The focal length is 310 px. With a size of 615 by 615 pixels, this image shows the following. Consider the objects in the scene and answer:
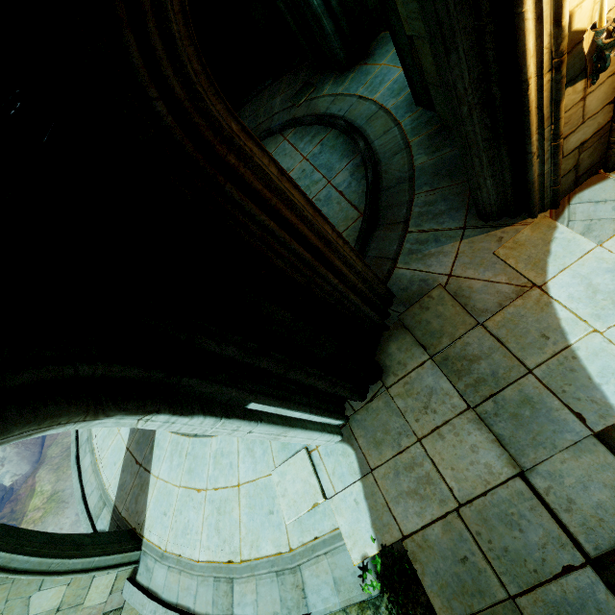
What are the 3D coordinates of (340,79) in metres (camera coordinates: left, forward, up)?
(-0.94, 8.75, 6.49)

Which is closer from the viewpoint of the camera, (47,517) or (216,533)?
(216,533)

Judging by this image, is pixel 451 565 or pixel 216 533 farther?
pixel 216 533

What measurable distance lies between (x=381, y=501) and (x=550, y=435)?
2126mm

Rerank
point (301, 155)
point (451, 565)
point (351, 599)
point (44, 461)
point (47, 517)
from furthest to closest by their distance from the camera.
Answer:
point (44, 461) → point (47, 517) → point (301, 155) → point (351, 599) → point (451, 565)

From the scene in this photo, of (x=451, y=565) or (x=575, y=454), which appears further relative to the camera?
(x=451, y=565)

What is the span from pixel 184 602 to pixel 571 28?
8.85 m

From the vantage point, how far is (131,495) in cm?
704

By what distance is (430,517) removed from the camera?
3.66 metres

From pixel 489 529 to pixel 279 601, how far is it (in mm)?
3084

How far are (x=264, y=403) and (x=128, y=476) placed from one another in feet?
20.8

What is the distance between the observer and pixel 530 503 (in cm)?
322

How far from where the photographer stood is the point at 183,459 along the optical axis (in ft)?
21.4

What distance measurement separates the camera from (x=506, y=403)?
3.64 m

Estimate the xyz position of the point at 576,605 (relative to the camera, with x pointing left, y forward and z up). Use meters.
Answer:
(-2.42, 2.78, -2.69)

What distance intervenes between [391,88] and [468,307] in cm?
592

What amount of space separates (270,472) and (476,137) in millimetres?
5582

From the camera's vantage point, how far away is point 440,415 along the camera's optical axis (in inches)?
158

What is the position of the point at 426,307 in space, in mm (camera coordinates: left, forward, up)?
(-1762, 4566, 7)

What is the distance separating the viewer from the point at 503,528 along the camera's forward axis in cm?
327

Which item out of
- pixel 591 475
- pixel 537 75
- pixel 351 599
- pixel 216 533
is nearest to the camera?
pixel 537 75

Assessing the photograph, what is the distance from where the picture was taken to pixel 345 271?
3.87 m

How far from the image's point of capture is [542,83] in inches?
111
